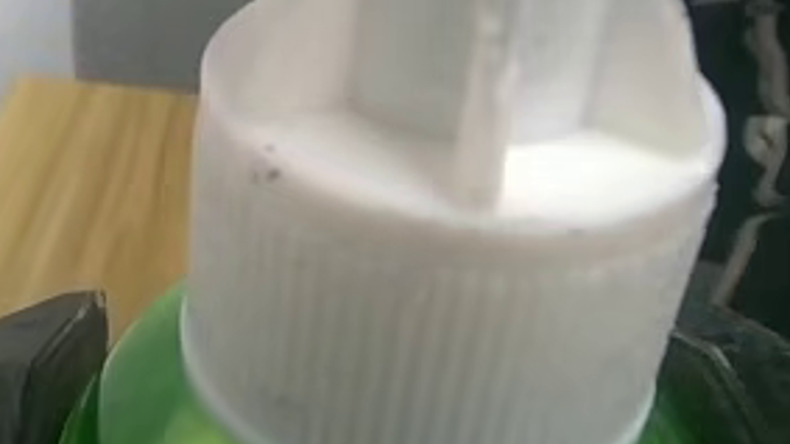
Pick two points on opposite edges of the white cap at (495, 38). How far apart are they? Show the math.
True span: about 2.4 cm
Endpoints: (230, 19), (690, 53)
Apparent span = sqrt((690 - 230)^2 + (53 - 19)^2) = 461 px
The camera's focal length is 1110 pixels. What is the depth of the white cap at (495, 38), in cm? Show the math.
Distance from the camera = focal length * true span / apparent span = 1110 * 2.4 / 461 = 5.8 cm
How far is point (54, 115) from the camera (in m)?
0.536
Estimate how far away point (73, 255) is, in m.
0.460
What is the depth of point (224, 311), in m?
0.061
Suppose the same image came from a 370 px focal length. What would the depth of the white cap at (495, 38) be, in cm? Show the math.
Distance from the camera = focal length * true span / apparent span = 370 * 2.4 / 461 = 1.9 cm
